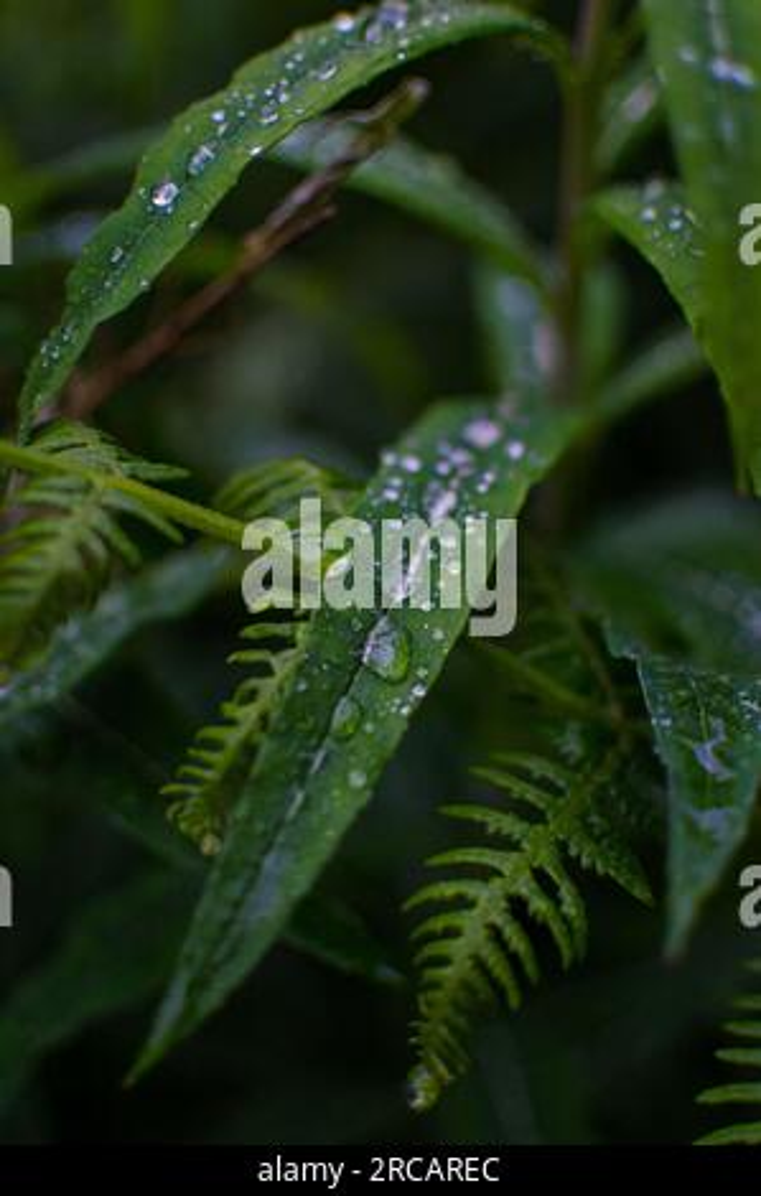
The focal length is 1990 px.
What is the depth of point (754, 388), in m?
0.24
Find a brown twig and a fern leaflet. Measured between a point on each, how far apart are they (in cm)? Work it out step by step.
Brown twig: at (253, 250), depth ≈ 34.0 cm
Fern leaflet: at (260, 660), depth ≈ 27.8 cm
Difference across the image ≈ 6.8 cm
Depth difference = 34.0 − 27.8 = 6.2 cm
Total distance = √(difference across the image² + depth difference²) = √(6.8² + 6.2²) = 9.2 cm
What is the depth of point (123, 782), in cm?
32.1
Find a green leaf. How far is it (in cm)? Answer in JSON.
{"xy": [347, 708], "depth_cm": 25.8}
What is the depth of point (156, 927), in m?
0.35
